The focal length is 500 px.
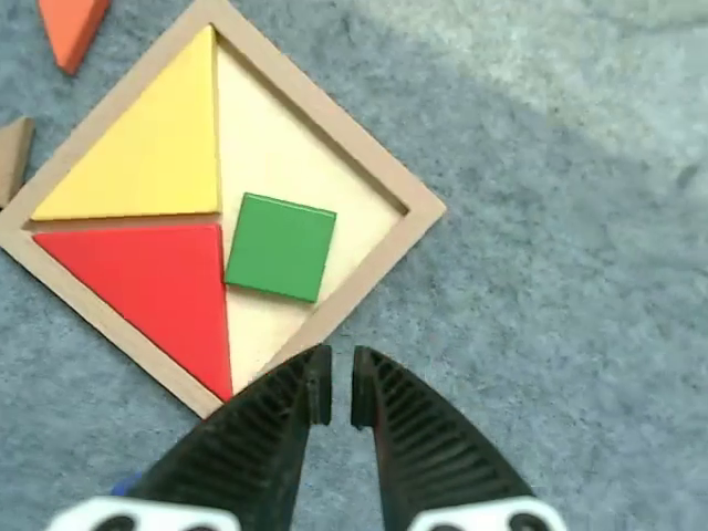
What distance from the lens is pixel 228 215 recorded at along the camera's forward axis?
19.0cm

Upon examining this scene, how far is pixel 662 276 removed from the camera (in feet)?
0.652

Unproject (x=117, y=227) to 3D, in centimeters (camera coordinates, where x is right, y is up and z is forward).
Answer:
(-9.1, 1.4, 18.3)

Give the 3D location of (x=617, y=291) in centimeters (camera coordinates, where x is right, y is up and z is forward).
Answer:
(9.9, -1.0, 19.8)

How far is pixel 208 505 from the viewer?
7.6 cm

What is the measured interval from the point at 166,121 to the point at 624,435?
0.700 feet

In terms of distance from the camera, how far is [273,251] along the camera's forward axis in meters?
0.184

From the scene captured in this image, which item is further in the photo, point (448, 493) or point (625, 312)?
point (625, 312)

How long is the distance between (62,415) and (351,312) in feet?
0.384

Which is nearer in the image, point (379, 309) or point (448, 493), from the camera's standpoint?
point (448, 493)

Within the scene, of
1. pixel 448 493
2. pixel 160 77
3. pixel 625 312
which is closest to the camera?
pixel 448 493

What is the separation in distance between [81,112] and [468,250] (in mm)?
156

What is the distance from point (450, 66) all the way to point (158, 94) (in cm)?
10.8

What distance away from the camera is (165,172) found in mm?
181

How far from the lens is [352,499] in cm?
20.0

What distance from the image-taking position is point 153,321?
0.608 feet

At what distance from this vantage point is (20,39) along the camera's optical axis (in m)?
0.185
